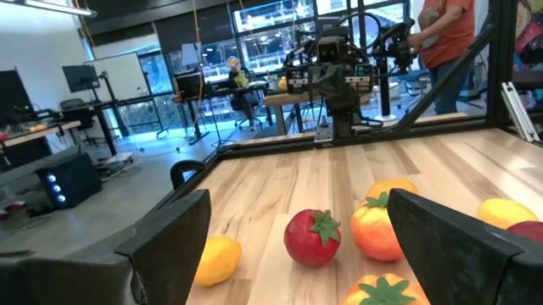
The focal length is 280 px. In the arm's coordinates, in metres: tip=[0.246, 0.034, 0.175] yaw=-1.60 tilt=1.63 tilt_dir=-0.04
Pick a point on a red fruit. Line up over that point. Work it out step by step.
Red fruit: at (311, 238)
Going straight down, the gripper lands: below the picture
Error right in the picture: about 0.008 m
Error up in the picture: about 0.172 m
Picture right, in the arm's axes = (cos(yaw), sin(yaw)) = (cos(-1.60), sin(-1.60)) = (-0.029, -1.000)
Picture up, in the arm's axes = (-sin(yaw), cos(yaw)) = (1.000, -0.029)
Move = error right * picture right + error up * picture up = 0.008 * (-0.029, -1.000) + 0.172 * (1.000, -0.029) = (0.172, -0.013) m
New position = tip + move = (0.246, 0.034) + (0.172, -0.013) = (0.418, 0.021) m
Distance to move = sqrt(0.172^2 + (-0.013)^2) = 0.172 m
Lined up before moving (within 0.02 m)? 0.172 >= 0.02, so no
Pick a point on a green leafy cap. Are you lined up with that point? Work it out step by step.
Green leafy cap: at (325, 225)
Going straight down, the gripper lands: below the picture
Error right in the picture: about 0.027 m
Error up in the picture: about 0.186 m
Picture right, in the arm's axes = (cos(yaw), sin(yaw)) = (cos(-1.60), sin(-1.60)) = (-0.029, -1.000)
Picture up, in the arm's axes = (-sin(yaw), cos(yaw)) = (1.000, -0.029)
Move = error right * picture right + error up * picture up = 0.027 * (-0.029, -1.000) + 0.186 * (1.000, -0.029) = (0.185, -0.032) m
New position = tip + move = (0.246, 0.034) + (0.185, -0.032) = (0.431, 0.002) m
Distance to move = sqrt(0.185^2 + (-0.032)^2) = 0.188 m
Lined up (within 0.02 m)? 0.188 >= 0.02, so no
